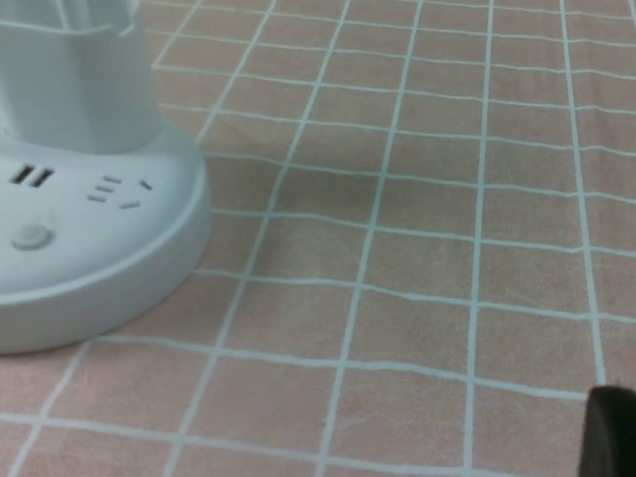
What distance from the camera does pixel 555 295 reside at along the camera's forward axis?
30.4 cm

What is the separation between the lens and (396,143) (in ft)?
1.273

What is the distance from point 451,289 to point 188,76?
0.220m

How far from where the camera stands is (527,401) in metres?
0.264

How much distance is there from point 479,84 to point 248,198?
0.539ft

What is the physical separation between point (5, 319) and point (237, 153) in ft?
0.476

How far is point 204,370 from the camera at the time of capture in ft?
0.923

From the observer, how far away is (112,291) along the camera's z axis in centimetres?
28.8

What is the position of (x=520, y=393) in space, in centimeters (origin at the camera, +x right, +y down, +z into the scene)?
(7.4, 5.7, 26.7)

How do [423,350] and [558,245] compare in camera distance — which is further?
[558,245]

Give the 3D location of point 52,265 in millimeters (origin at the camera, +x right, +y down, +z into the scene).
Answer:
(-95, 10, 282)

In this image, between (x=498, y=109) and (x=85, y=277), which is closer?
(x=85, y=277)

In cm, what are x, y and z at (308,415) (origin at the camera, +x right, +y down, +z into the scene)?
(-0.3, 6.2, 26.4)

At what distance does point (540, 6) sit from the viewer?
509 mm

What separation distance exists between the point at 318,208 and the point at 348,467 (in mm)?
136

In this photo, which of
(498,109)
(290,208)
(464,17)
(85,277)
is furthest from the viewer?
(464,17)

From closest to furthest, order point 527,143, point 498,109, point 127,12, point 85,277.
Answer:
point 85,277 < point 127,12 < point 527,143 < point 498,109

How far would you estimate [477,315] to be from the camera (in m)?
0.297

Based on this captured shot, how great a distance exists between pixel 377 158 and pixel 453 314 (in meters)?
0.112

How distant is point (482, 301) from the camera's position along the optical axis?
0.302 metres

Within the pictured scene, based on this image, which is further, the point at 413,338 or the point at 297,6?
the point at 297,6

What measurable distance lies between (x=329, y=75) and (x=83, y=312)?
0.220 metres

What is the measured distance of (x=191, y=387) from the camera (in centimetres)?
27.6
